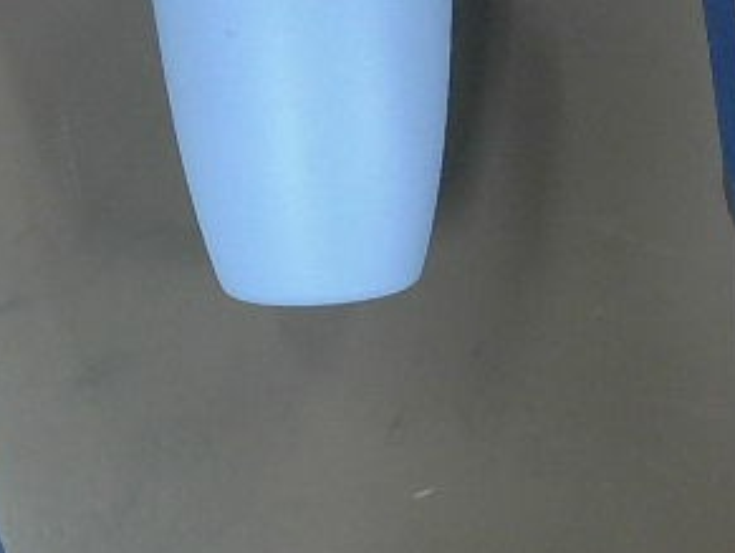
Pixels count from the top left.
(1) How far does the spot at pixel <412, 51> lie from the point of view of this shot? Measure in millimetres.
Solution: 275 mm or so.
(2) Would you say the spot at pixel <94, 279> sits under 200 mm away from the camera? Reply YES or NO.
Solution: NO
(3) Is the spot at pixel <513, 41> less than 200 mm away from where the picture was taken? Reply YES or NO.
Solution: NO
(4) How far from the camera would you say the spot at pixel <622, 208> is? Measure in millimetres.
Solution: The depth is 349 mm.
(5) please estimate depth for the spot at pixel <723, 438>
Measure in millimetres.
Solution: 359 mm or so.
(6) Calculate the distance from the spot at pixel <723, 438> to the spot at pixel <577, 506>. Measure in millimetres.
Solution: Around 49 mm.
